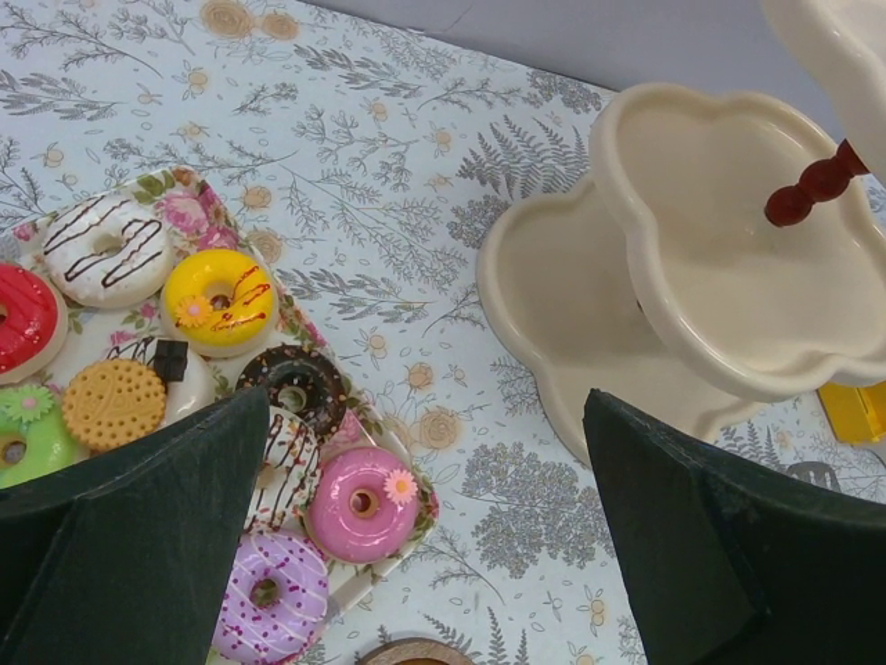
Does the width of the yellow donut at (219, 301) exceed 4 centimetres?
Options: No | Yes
Yes
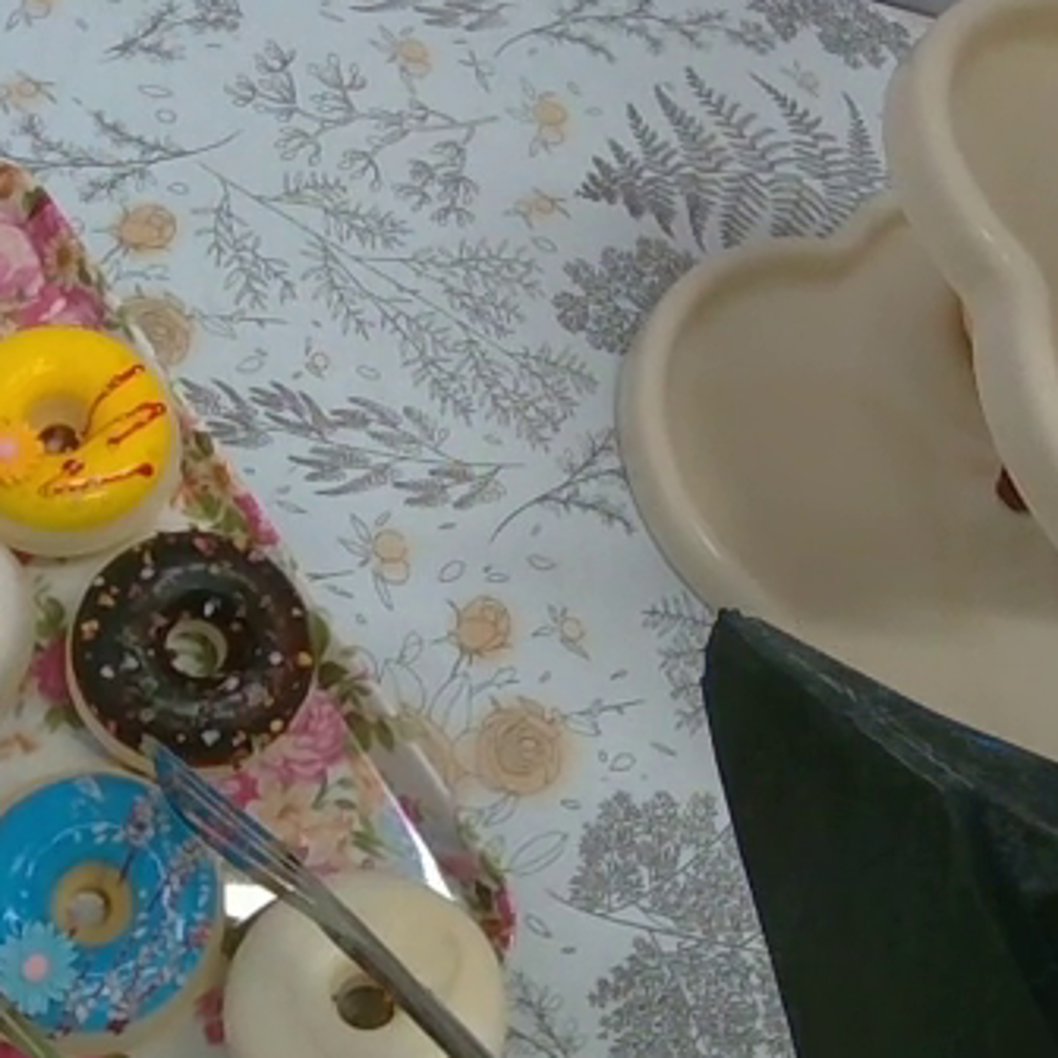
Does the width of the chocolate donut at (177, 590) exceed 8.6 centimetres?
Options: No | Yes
No
